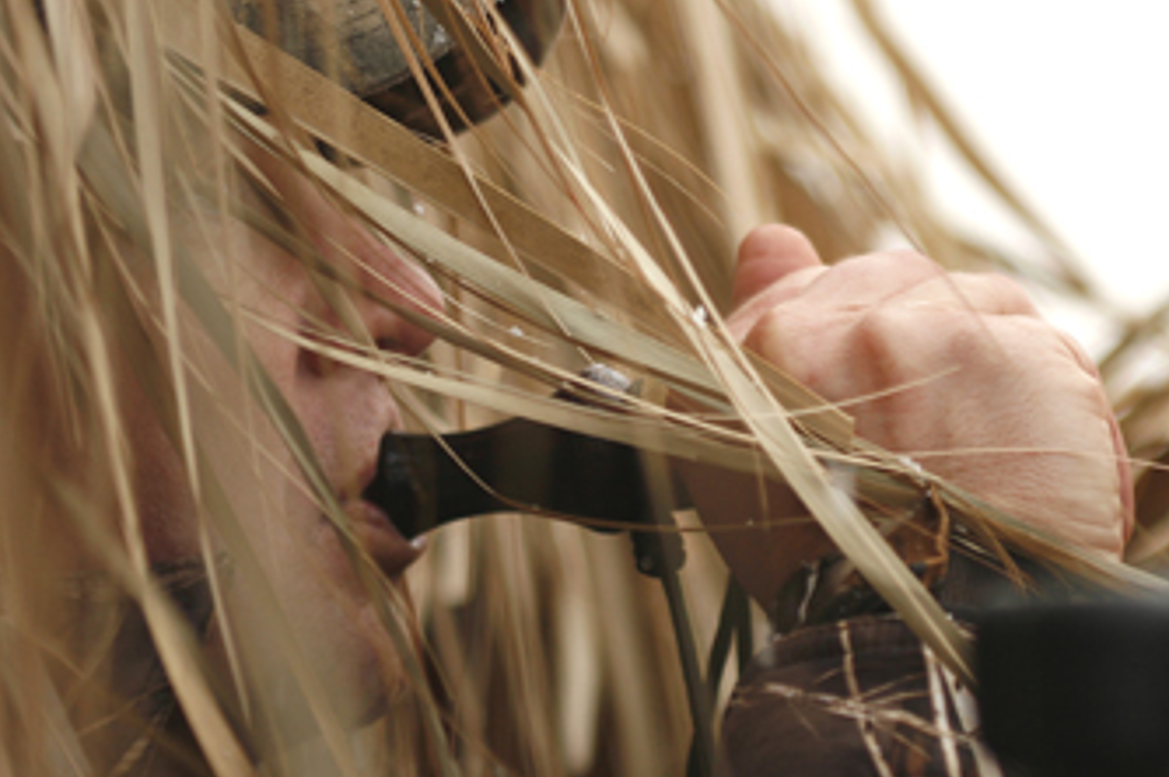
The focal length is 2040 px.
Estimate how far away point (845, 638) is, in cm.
61.1
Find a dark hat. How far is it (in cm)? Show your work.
Location: (358, 29)
Edges: (229, 5), (558, 12)
Size in the image = √((558 − 229)² + (12 − 5)²) = 329 px
Real size ≈ 10.0 cm
Distance = focal length × real size / size in the image = 2040 × 10.0 / 329 = 62.0 cm
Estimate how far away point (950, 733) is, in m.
0.58
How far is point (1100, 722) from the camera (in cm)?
47.4
